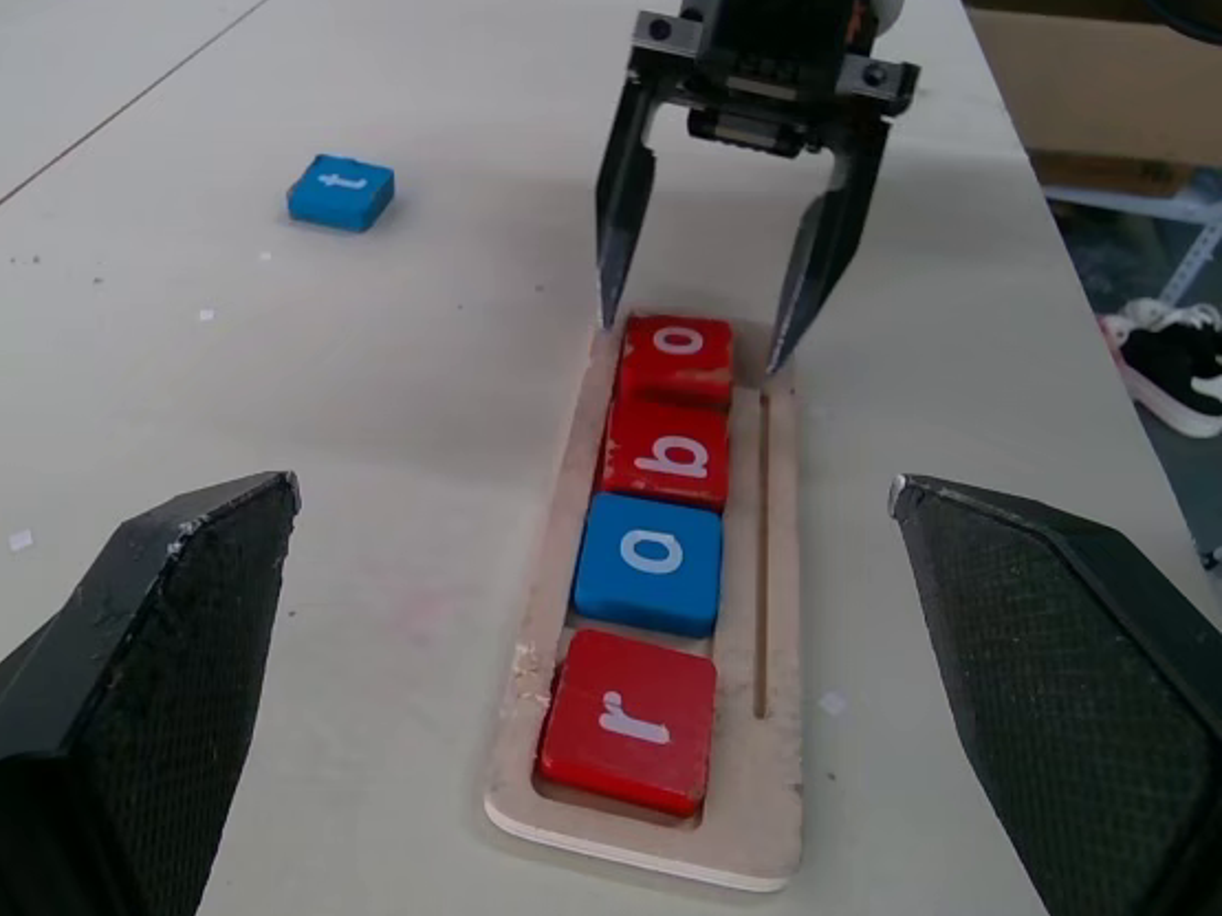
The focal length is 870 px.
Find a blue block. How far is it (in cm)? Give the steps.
Position in the image: (652, 558)
Opposite edges: (582, 553), (719, 577)
Size in the image = √((719 − 582)² + (577 − 553)²) = 139 px
Actual size ≈ 3.1 cm
Depth = focal length × actual size ÷ size in the image = 870 × 3.1 ÷ 139 = 19.4 cm
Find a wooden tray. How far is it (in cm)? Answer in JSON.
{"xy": [740, 844], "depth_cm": 15.7}
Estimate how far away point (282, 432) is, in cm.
23.3
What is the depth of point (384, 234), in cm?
30.6
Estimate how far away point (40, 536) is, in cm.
20.4
